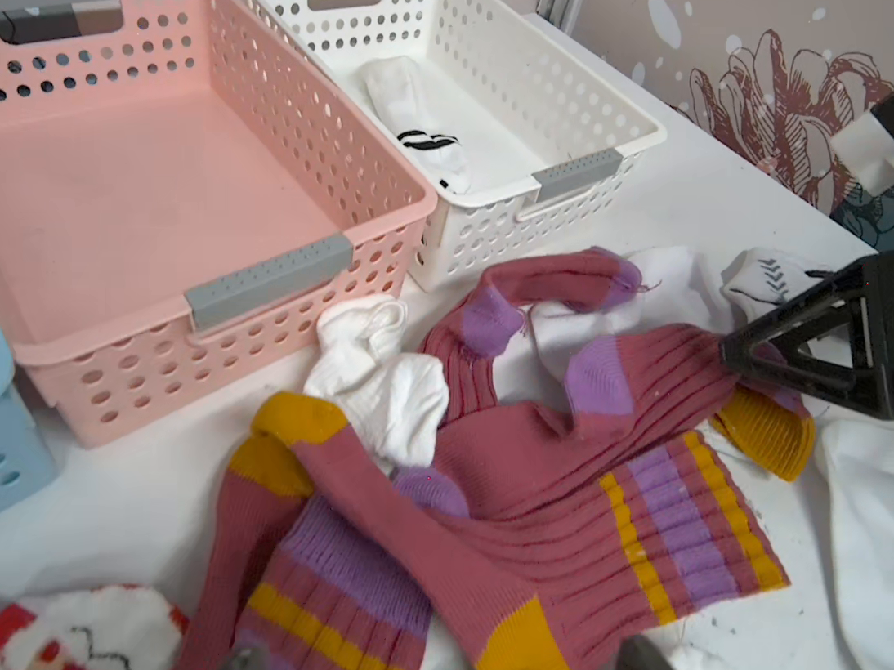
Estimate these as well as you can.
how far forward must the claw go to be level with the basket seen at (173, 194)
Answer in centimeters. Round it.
32
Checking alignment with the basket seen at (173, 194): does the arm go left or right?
left
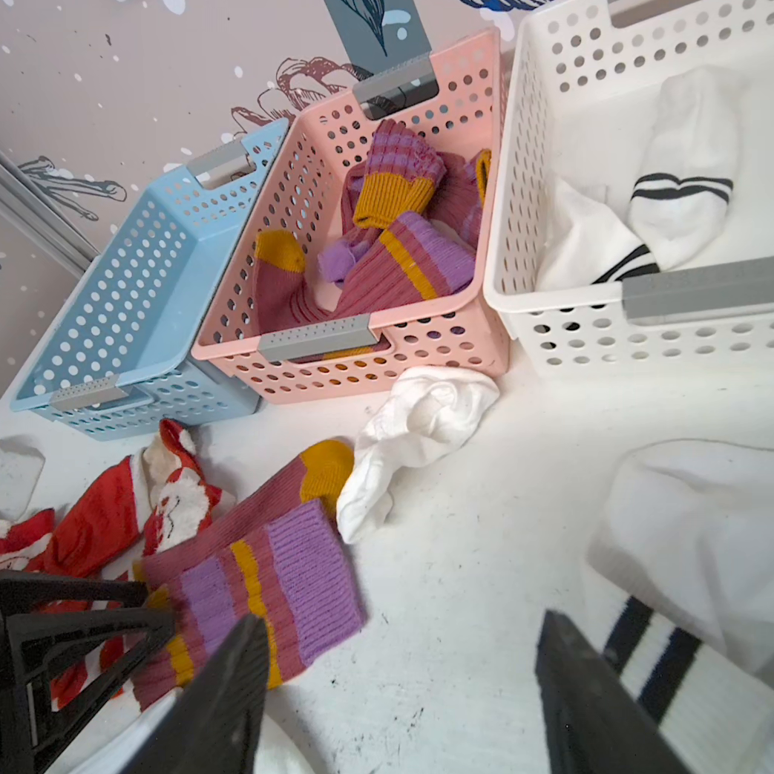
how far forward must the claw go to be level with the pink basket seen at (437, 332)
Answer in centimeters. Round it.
20
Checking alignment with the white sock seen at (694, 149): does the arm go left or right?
right
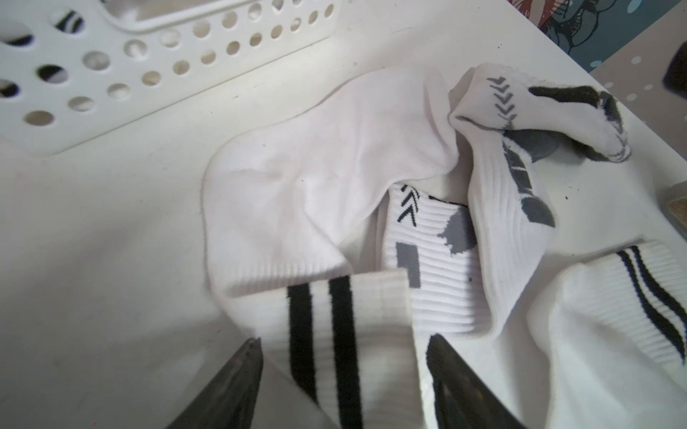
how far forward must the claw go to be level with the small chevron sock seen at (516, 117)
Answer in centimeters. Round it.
11
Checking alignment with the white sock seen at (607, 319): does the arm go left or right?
right
